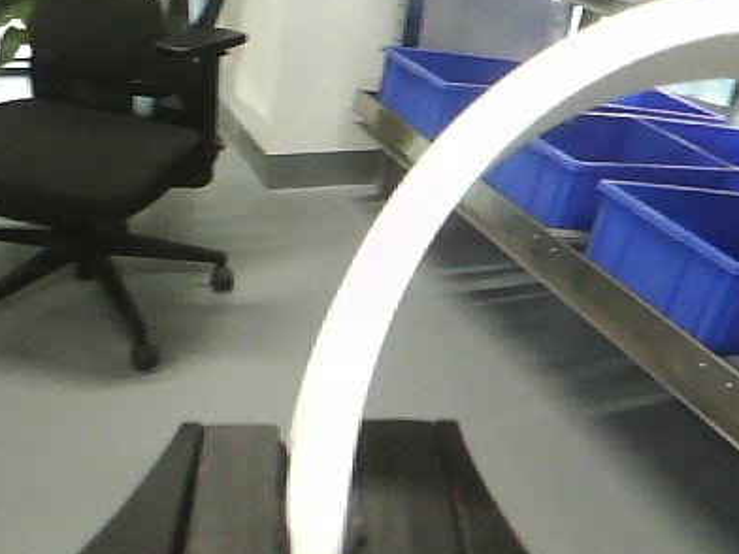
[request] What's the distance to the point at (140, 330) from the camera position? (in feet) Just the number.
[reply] 6.1
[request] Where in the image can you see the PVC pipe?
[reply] (511, 93)
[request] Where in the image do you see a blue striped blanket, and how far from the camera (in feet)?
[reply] not in view
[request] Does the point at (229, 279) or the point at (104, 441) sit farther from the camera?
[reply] point at (229, 279)
